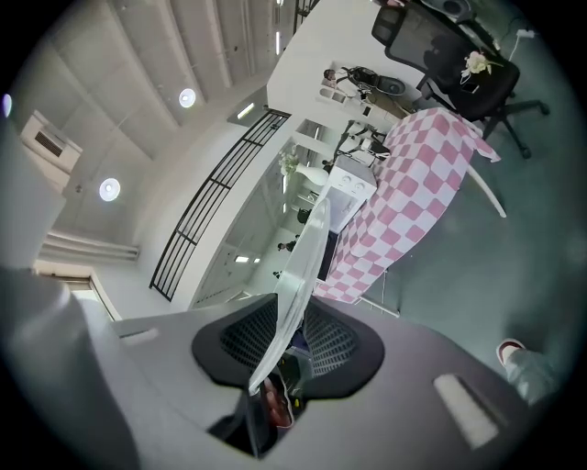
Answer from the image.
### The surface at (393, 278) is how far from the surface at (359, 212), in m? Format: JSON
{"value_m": 0.887}

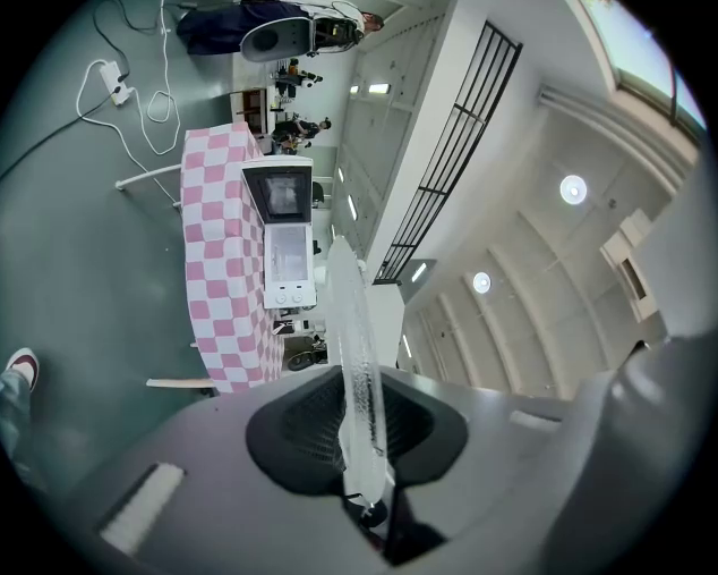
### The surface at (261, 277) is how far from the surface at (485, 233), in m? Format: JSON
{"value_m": 4.850}

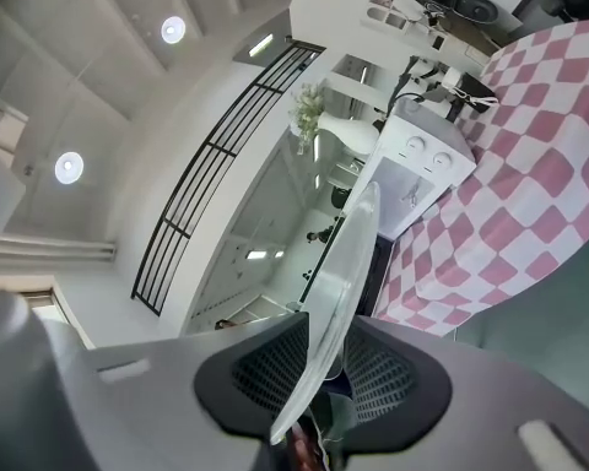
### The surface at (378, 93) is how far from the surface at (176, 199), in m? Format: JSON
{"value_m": 3.912}

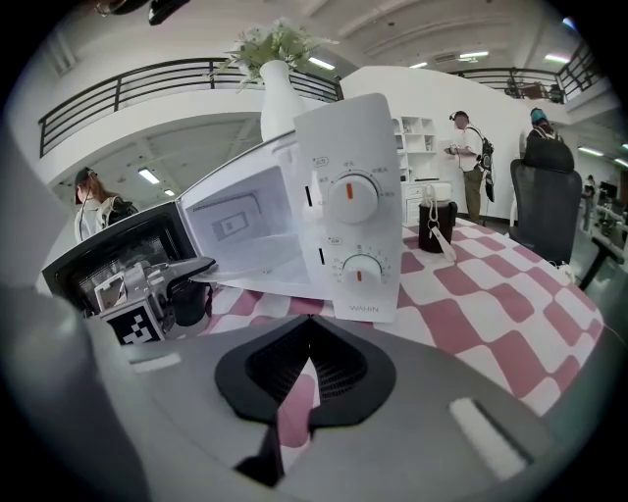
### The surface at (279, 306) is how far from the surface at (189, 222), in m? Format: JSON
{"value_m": 0.275}

